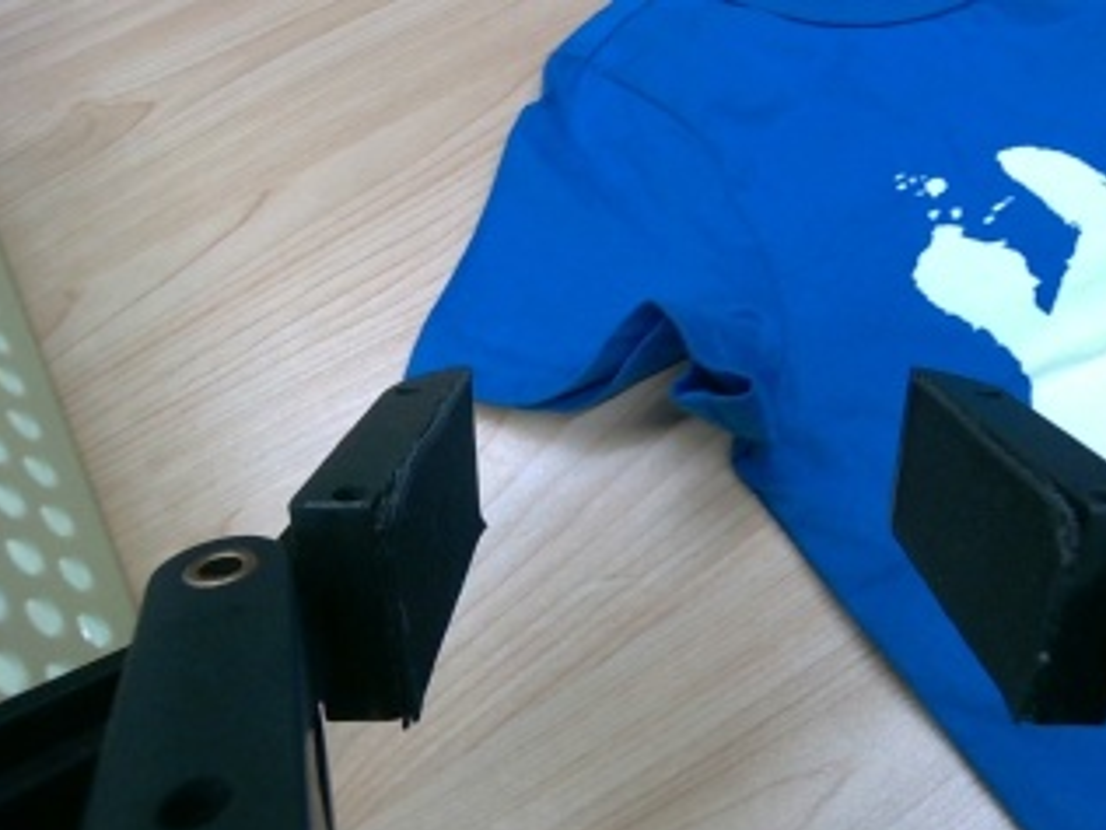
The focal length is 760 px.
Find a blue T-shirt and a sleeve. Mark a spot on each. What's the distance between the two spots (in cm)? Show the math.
Blue T-shirt: pixel (1027, 194), depth ~ 22.2 cm
Sleeve: pixel (607, 288), depth ~ 21.9 cm
Difference across the image ~ 12.7 cm
Depth difference = 22.2 - 21.9 = 0.3 cm
Distance = sqrt(difference across the image**2 + depth difference**2) = sqrt(12.7**2 + 0.3**2) = 12.7 cm
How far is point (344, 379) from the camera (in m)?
0.213
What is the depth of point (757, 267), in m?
0.219
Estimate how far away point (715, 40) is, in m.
0.255
